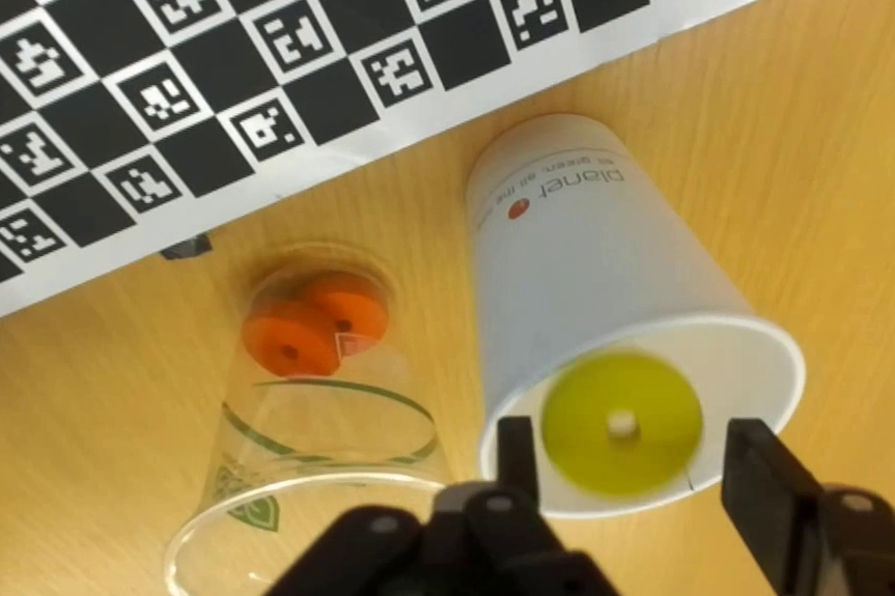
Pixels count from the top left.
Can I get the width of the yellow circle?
3.9cm
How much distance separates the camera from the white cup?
19.2cm
